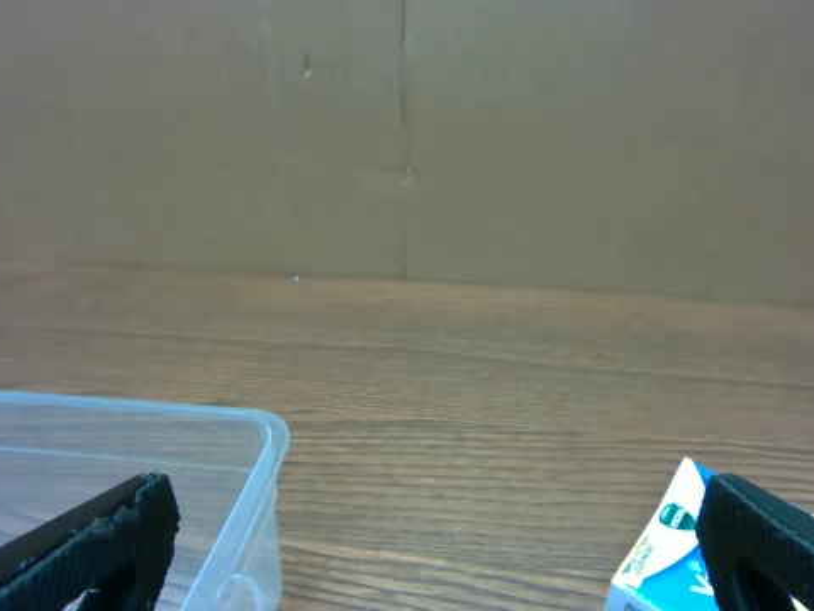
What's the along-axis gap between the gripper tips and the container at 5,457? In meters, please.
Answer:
0.154 meters
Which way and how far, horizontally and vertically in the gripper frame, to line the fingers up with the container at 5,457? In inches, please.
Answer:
left 8.8 inches and down 4.8 inches
